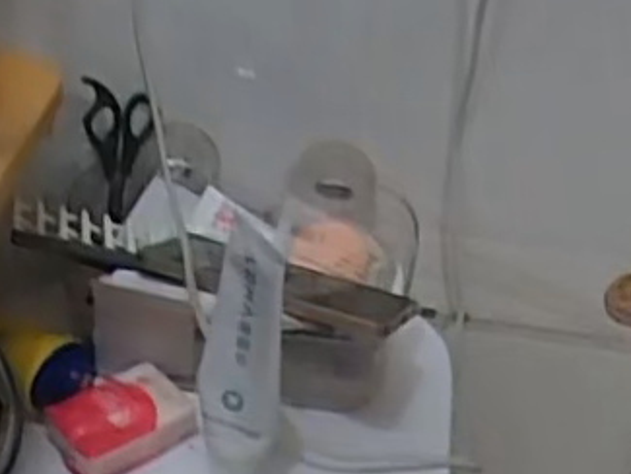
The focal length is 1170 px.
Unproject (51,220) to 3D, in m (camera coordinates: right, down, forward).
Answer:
(-0.165, -0.010, 0.724)

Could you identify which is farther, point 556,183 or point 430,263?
point 556,183

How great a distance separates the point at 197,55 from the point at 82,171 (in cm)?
25.1

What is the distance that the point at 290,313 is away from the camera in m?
0.684

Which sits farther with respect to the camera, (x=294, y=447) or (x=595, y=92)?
(x=595, y=92)

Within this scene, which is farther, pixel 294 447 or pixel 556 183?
pixel 556 183

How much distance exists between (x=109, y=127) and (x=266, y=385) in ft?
0.758

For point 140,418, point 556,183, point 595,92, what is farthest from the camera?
point 556,183

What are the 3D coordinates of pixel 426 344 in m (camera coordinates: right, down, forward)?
(0.074, 0.072, 0.789)

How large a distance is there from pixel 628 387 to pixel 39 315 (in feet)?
1.440

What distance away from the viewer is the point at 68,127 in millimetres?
735

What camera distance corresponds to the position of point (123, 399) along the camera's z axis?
697 mm

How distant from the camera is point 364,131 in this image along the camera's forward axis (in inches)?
41.95

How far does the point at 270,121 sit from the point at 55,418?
18.05 inches

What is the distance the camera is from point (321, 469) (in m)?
0.694

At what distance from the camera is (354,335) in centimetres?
69.3

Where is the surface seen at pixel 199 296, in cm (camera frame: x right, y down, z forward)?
(-6.9, 3.5, 69.1)

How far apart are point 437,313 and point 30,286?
29.5 cm

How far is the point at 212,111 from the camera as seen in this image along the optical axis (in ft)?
3.511

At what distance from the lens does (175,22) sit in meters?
0.920

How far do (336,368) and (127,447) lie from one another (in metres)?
0.136

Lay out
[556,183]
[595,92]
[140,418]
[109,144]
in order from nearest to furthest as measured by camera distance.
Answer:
[140,418]
[109,144]
[595,92]
[556,183]

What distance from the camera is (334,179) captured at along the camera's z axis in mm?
782
